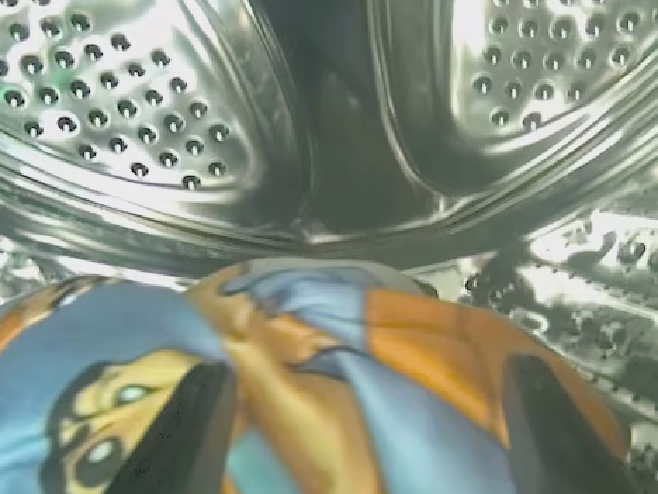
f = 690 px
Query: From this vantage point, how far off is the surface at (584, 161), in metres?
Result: 0.328 metres
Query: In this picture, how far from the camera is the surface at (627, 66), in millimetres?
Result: 305 millimetres
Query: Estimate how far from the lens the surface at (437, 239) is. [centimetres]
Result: 36.9 centimetres
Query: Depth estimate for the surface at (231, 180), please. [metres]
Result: 0.360 metres
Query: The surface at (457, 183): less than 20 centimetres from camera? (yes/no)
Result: No
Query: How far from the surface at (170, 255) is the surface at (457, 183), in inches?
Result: 6.0 inches
